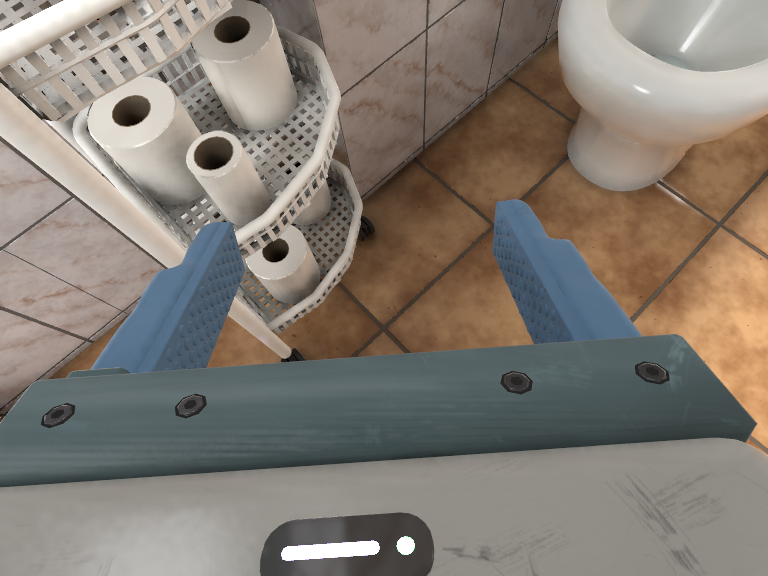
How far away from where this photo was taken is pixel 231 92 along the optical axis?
56.2cm

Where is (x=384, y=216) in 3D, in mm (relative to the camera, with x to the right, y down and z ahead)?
(1, -156, 1014)

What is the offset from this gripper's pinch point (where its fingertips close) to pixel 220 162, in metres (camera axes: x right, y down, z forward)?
(-0.180, -0.125, 0.367)

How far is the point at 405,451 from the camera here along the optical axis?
2.49 inches

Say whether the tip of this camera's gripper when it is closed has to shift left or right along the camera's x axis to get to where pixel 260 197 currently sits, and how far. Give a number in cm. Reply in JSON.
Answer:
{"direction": "left", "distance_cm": 13.9}

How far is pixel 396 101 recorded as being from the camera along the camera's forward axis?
2.801 feet

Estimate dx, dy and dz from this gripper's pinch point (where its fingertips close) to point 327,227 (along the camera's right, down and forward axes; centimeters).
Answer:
(-9.8, -9.4, 69.9)

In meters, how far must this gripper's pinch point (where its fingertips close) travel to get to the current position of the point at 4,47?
0.24

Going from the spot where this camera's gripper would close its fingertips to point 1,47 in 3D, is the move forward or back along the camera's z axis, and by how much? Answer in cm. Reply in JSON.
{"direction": "forward", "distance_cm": 8.4}

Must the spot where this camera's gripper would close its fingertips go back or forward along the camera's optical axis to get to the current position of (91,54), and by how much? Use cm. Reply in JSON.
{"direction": "forward", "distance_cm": 12.0}

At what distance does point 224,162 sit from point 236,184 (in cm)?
5.3

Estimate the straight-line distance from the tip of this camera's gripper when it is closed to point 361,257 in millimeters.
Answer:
823

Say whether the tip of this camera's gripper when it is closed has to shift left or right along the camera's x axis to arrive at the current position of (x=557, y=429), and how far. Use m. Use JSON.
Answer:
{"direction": "right", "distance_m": 0.030}

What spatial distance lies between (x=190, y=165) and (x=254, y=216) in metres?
0.10

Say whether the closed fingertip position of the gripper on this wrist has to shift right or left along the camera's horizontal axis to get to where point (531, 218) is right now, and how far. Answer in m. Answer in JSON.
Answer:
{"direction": "right", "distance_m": 0.052}

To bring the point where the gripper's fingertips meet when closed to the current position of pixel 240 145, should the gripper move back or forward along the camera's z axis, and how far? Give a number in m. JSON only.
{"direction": "forward", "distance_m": 0.326}

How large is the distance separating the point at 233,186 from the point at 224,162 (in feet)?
0.18

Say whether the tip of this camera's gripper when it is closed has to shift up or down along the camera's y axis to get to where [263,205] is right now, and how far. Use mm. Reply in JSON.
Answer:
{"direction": "up", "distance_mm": 82}

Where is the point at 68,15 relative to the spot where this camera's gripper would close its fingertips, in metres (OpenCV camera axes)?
(-0.165, -0.130, 0.090)

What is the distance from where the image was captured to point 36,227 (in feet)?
2.26
